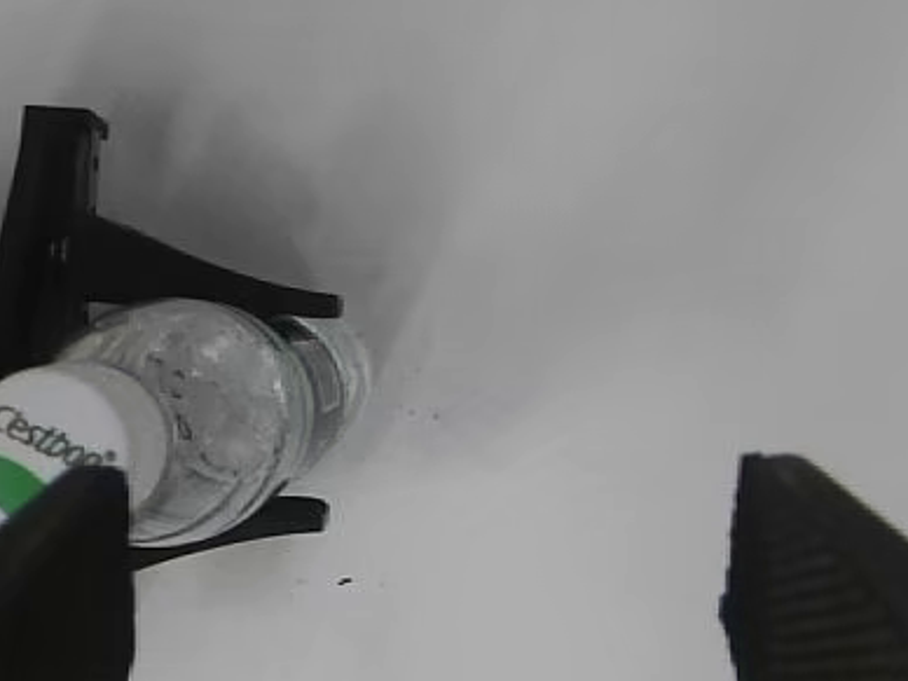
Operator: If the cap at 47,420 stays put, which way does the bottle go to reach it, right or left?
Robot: left
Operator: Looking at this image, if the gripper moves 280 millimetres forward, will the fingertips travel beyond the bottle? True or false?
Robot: true
